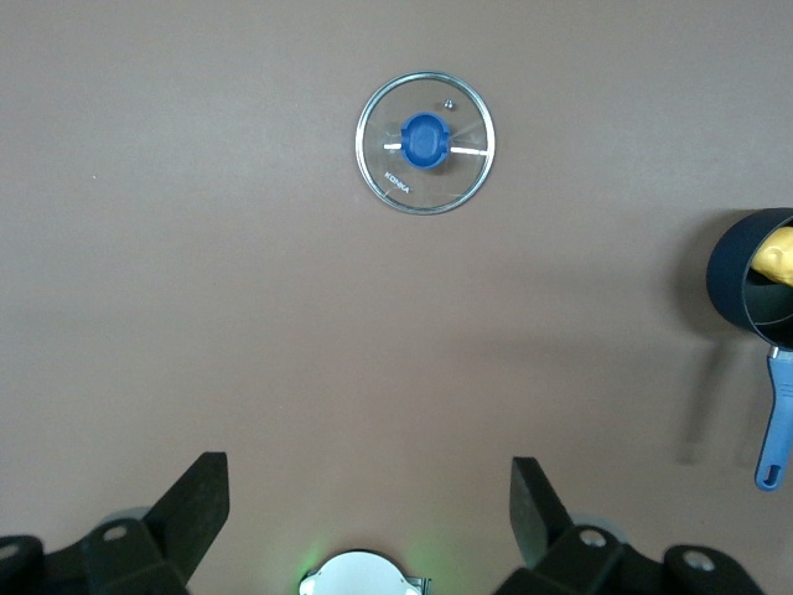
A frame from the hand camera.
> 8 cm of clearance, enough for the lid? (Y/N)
N
